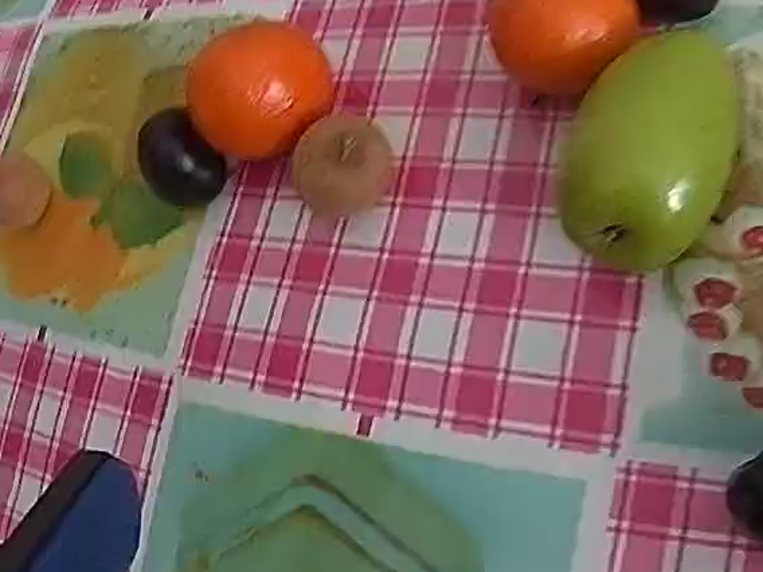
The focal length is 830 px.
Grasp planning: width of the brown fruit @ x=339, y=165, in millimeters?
25 millimeters
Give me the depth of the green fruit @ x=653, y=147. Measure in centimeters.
16.1 centimeters
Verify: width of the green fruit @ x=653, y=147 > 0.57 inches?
yes
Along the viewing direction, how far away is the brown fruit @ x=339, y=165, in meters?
0.196 meters
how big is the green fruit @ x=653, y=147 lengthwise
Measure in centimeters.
5.4 centimeters
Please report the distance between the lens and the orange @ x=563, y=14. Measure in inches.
7.2 inches
